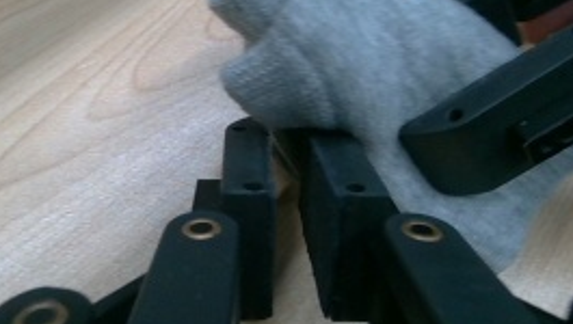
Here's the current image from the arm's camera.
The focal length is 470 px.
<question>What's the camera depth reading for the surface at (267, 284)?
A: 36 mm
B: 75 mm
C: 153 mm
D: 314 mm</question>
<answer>B</answer>
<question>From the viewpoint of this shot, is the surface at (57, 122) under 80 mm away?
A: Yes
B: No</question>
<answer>B</answer>
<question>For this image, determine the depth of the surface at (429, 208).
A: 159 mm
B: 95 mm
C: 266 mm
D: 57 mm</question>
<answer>B</answer>
